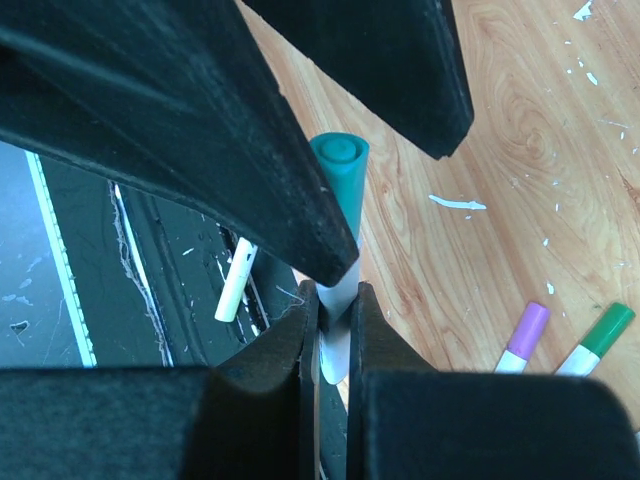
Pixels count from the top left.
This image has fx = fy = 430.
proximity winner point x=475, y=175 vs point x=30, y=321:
point x=475, y=175
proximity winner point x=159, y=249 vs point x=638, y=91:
point x=638, y=91
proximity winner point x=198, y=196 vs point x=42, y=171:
point x=198, y=196
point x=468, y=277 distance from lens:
24.4 centimeters
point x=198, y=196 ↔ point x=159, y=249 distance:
24.2 centimeters
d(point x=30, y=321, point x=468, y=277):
30.7 centimeters
